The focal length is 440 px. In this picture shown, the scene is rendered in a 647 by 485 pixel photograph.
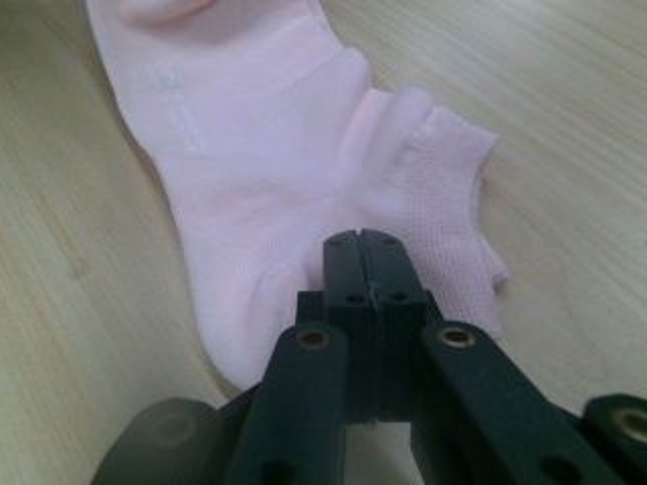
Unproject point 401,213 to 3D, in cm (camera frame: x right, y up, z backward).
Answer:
(1.9, 0.7, -10.8)

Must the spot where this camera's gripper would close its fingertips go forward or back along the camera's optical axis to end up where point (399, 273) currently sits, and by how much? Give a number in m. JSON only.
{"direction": "back", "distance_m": 0.030}

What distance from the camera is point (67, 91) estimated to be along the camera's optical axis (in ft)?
0.52

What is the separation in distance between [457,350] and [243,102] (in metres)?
0.12

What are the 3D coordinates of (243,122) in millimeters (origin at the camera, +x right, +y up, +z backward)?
(-26, 39, -143)

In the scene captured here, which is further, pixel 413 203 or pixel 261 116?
pixel 261 116

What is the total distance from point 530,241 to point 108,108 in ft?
0.48

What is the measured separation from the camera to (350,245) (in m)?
0.09

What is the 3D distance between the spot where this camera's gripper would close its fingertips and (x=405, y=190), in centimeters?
2.4

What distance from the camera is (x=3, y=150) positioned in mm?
142

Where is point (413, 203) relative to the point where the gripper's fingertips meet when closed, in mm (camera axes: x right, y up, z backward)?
(14, 16, 2)

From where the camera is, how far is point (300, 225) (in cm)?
11.1

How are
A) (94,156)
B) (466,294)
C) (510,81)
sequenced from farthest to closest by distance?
(510,81)
(94,156)
(466,294)

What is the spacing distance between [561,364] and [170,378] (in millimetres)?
95

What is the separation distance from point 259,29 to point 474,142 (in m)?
0.10

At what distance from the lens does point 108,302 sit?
0.11m

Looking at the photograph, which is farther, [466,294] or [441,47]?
[441,47]

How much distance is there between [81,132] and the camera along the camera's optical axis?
147mm

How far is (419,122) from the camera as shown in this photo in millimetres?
129

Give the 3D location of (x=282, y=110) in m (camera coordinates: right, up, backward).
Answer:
(-0.014, 0.045, -0.148)

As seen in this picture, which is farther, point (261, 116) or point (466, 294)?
point (261, 116)

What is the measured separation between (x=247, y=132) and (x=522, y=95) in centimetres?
10.4

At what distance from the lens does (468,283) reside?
9.7 centimetres

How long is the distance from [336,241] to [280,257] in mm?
15

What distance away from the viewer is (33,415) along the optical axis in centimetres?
9.9

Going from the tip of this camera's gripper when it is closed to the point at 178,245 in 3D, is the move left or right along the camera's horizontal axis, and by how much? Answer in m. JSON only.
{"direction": "left", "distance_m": 0.046}

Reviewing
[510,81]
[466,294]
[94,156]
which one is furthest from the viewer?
[510,81]
